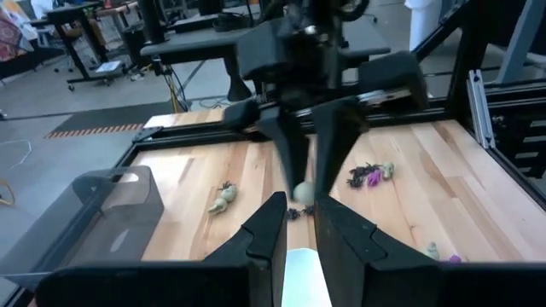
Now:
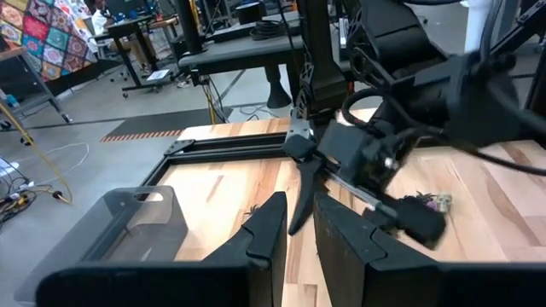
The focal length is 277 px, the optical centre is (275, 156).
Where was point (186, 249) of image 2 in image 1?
[163, 224]
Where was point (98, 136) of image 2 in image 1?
[42, 133]
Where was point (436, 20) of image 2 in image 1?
[384, 19]
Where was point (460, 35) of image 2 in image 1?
[404, 33]
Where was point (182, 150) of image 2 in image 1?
[150, 137]
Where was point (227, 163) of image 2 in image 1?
[196, 147]
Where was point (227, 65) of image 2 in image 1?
[189, 55]
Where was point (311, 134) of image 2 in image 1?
[275, 118]
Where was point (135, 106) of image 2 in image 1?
[83, 99]
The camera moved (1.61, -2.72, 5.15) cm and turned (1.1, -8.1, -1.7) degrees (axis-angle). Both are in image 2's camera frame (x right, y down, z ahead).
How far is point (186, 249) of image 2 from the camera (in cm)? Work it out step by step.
Match in image 1: (163, 224)
Lens distortion: small
Without the rotation = (163, 224) rotated by (-1.1, 8.1, 1.7) degrees = (204, 224)
Shift in y = 224 − 249 = -25 px
Pixels from centre = 224 − 156 = 68 px
Depth = (focal length × move down − pixels from centre × move ahead) ÷ shift = (277 × (-2.72) − 68 × 5.15) ÷ (-25) = (-753.44 − 350.2) ÷ (-25) = -1103.64 ÷ (-25) = 44.1 cm
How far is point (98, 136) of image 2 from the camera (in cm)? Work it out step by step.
Match in image 1: (42, 133)
Lens distortion: small
Without the rotation = (42, 133) rotated by (-1.1, 8.1, 1.7) degrees = (103, 135)
Shift in x = 103 − 98 = 5 px, too small to triangulate
Depth ≈ 324.1 cm
